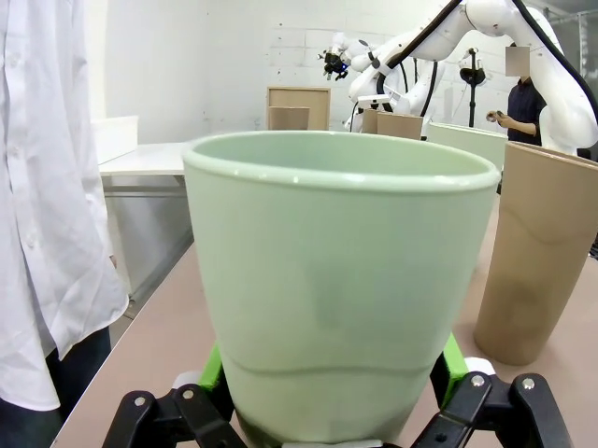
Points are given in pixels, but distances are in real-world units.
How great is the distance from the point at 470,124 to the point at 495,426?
2.22m

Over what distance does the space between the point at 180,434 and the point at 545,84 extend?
2.870ft

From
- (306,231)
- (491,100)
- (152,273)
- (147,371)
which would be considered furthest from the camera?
(491,100)

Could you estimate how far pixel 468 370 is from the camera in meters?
0.10

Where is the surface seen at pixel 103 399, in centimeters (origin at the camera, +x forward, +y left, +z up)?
(17.9, 13.0, -11.2)

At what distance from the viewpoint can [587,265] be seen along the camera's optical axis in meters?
0.37

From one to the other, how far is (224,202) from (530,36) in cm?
85.2

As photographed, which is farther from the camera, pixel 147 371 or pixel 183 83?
pixel 183 83

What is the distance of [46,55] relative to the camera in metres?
0.28

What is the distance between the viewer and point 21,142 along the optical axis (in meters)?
0.27

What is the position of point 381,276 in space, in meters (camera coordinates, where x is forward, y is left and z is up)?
(0.061, -0.015, -0.009)

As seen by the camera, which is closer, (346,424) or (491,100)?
(346,424)

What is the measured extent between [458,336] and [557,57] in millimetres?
700

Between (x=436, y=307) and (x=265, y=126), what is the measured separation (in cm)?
344.2

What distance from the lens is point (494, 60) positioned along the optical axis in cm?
279.4

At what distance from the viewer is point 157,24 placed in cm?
182.9

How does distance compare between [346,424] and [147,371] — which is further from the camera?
[147,371]

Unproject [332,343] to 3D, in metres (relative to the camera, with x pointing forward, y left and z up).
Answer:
(0.069, -0.007, -0.024)

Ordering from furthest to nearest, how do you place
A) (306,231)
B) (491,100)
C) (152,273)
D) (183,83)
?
(491,100) > (183,83) > (152,273) > (306,231)

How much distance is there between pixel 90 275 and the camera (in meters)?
0.38

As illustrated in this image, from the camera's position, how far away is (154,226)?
7.068 ft

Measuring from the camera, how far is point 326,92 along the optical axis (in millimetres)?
1988

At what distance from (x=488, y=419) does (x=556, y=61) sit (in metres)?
0.82
